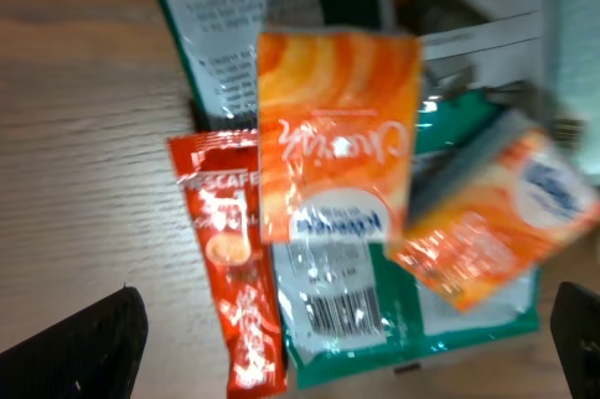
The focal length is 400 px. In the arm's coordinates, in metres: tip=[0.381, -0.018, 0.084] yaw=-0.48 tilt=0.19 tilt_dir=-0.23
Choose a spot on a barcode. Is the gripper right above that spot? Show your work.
Barcode: pixel (345, 310)
Spot straight below the gripper: (315, 221)
Offset right in the picture ≈ 0.016 m
Offset up in the picture ≈ -0.066 m
Picture right, in the arm's axes = (cos(yaw), sin(yaw)) = (cos(-0.48), sin(-0.48)) = (0.887, -0.462)
Picture up, in the arm's axes = (-sin(yaw), cos(yaw)) = (0.462, 0.887)
Move = offset right × picture right + offset up × picture up = 0.016 × (0.887, -0.462) + (-0.066) × (0.462, 0.887) = (-0.016, -0.066) m
New position = tip + move = (0.381, -0.018) + (-0.016, -0.066) = (0.365, -0.084) m
Length of the move = √((-0.016)² + (-0.066)²) = 0.068 m
Lined up (within 0.02 m)? 0.068 ≥ 0.02, so no
